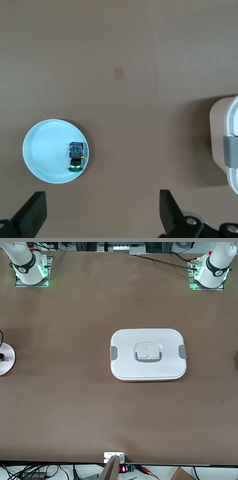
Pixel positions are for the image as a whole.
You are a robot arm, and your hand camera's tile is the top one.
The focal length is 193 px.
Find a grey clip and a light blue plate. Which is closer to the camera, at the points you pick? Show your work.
Grey clip: at (234, 151), depth ~ 37.6 cm
Light blue plate: at (48, 148), depth ~ 54.8 cm
Compare the depths: 37.6 < 54.8
Closer: grey clip
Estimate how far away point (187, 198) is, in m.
0.56
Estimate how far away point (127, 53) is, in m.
0.51
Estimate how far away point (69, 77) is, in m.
0.52
